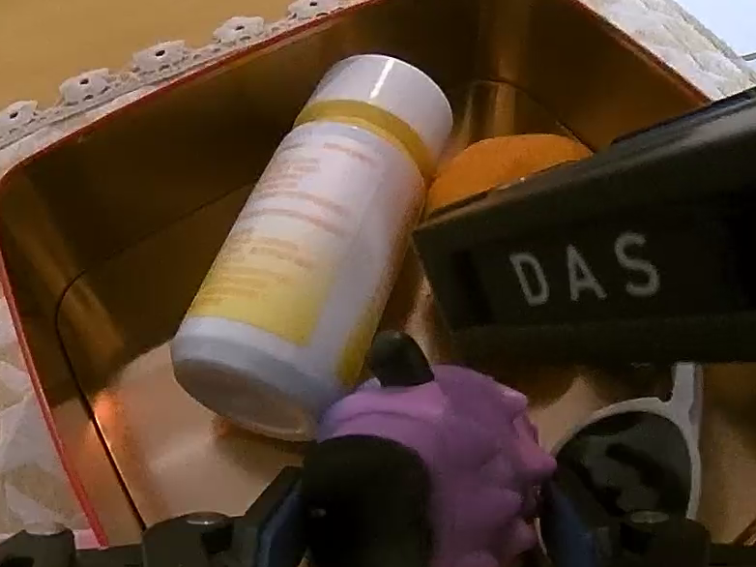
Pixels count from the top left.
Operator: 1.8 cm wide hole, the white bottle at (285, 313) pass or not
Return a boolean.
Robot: False
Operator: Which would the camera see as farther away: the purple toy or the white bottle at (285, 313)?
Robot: The white bottle
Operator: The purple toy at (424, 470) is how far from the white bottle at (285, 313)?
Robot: 5.1 cm
